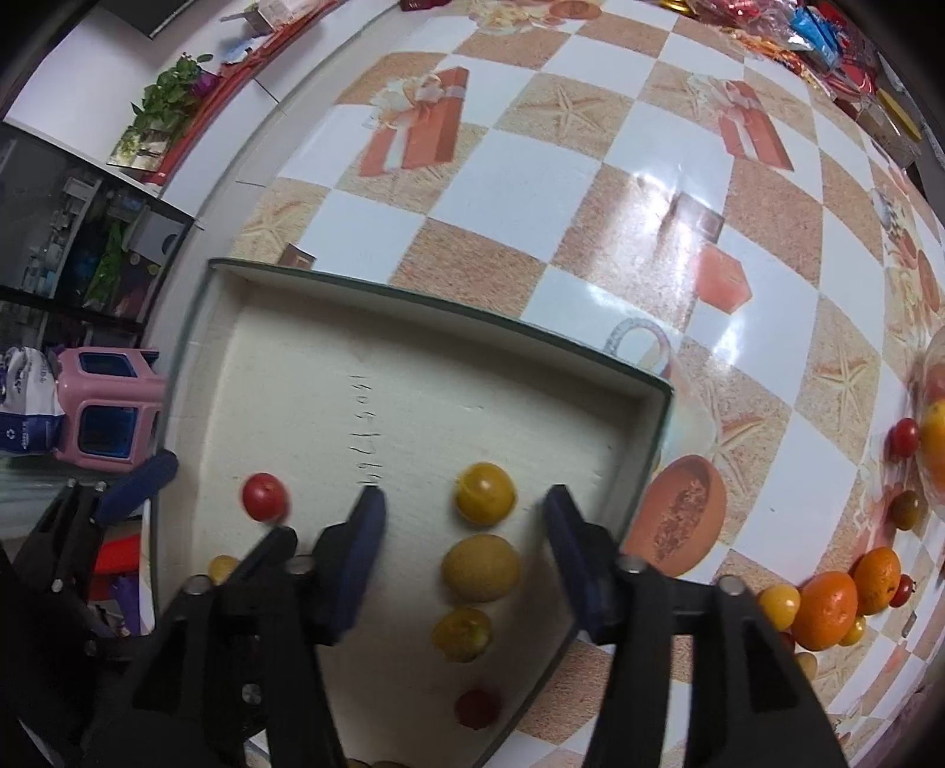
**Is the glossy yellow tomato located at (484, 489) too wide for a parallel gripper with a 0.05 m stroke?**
No

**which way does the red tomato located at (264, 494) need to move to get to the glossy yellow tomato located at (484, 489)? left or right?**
right

